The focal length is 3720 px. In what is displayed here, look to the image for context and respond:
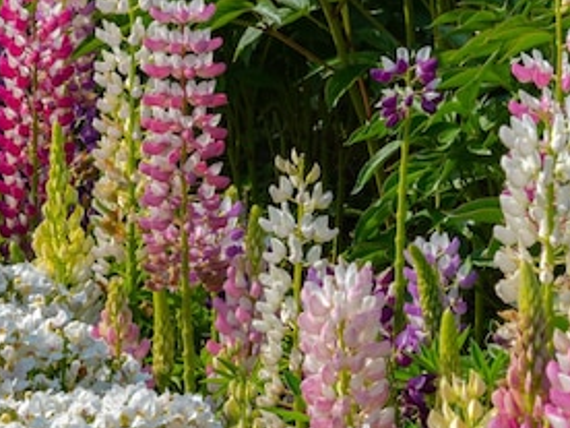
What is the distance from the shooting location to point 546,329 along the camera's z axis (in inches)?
187

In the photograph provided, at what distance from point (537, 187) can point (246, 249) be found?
5.81 feet

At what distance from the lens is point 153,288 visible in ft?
26.1

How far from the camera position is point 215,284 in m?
7.94

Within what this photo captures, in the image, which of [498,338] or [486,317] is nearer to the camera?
[498,338]

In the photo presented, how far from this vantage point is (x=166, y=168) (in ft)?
25.7

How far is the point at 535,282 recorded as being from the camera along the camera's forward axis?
187 inches

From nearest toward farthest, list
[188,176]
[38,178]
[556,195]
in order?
[556,195] → [188,176] → [38,178]

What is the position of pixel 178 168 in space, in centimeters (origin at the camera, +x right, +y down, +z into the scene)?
(-22, -10, 785)

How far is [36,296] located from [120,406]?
1864mm

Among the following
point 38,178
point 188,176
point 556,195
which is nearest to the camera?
point 556,195

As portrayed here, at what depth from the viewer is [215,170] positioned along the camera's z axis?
7836 millimetres

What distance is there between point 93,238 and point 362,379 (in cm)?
326

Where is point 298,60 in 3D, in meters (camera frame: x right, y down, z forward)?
(0.04, -0.46, 11.13)

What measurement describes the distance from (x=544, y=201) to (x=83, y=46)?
4123mm

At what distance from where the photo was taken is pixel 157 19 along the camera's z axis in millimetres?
7920

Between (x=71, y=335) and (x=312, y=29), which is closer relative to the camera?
(x=71, y=335)

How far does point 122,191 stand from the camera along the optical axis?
8.35 m

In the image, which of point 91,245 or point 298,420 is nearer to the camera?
point 298,420

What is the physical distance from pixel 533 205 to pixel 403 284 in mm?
1587

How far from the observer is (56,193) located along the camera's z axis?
27.1 feet

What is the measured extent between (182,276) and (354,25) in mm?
2621

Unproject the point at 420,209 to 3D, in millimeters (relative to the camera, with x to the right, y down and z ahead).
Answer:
(348, -11, 9581)
